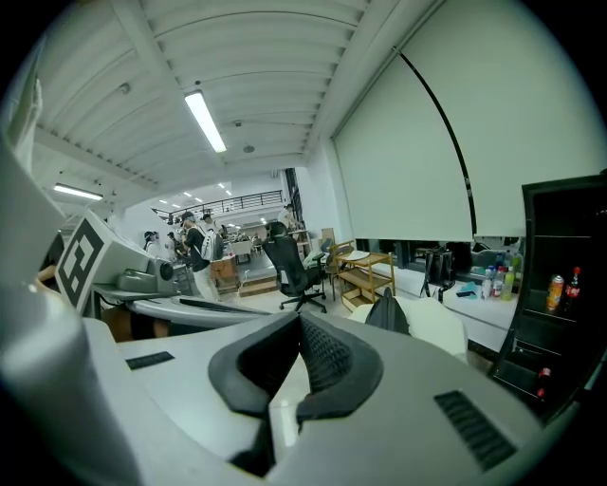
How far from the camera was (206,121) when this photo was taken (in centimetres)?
120.8

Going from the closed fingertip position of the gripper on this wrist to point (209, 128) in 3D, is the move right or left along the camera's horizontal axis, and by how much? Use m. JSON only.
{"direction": "left", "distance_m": 1.135}

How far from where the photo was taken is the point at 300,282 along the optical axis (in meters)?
1.53

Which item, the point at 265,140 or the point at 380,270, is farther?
the point at 265,140

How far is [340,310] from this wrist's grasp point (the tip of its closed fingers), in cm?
173.2

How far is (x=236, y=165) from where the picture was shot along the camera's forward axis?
9.360 feet

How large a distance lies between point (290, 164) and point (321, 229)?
1665mm

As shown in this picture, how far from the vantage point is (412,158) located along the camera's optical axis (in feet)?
3.25

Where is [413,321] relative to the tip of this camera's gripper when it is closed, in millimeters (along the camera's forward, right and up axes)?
(520, 647, -410)

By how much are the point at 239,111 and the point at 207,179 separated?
5.886ft

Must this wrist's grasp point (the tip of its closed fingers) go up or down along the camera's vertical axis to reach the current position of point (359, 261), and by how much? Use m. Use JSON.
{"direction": "down", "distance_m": 0.138}

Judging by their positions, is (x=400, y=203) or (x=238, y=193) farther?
(x=238, y=193)

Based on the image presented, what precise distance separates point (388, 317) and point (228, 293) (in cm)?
291.3

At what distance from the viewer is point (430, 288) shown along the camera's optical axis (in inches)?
35.24

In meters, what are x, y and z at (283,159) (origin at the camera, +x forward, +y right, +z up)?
(3.057, -0.418, 1.842)

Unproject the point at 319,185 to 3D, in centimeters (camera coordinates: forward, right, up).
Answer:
(274.6, 35.6, 107.8)

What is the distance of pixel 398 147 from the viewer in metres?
1.08

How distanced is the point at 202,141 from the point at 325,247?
279.5cm

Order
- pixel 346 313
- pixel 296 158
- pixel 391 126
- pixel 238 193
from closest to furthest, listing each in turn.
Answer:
pixel 391 126, pixel 346 313, pixel 296 158, pixel 238 193

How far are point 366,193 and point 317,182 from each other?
1306 mm

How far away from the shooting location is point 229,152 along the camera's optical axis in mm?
2409

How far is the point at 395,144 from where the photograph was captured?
3.603 feet

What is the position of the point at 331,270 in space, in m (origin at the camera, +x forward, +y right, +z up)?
(2.023, 0.436, -0.437)

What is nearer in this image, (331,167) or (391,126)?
(391,126)

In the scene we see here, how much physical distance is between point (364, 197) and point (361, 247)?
856 mm

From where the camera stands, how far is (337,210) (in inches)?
88.18

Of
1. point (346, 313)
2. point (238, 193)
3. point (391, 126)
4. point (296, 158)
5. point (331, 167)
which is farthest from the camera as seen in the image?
point (238, 193)
